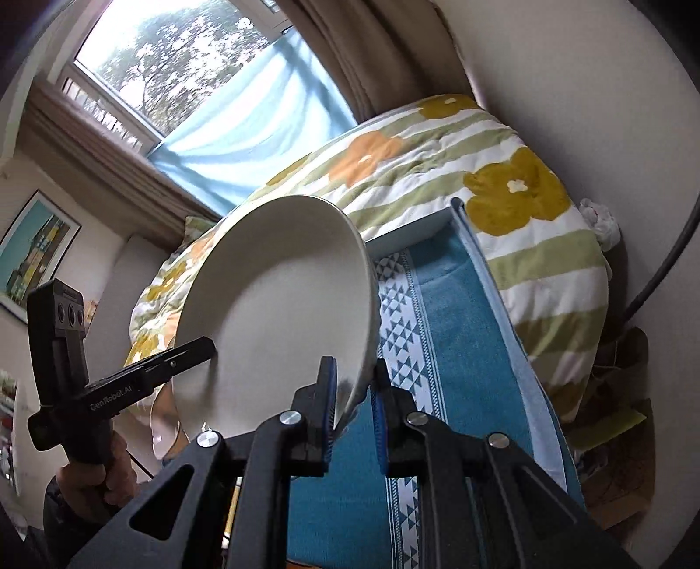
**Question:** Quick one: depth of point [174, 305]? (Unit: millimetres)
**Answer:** 1083 mm.

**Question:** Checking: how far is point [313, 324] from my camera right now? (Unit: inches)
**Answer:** I'd say 5.8 in.

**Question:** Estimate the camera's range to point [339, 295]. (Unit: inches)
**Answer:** Looks like 5.5 in.

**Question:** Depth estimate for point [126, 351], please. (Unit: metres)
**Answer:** That's 1.076 m.

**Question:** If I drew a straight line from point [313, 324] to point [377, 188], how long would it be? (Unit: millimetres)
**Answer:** 675 mm or so.

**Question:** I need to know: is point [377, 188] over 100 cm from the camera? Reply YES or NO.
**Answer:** NO.

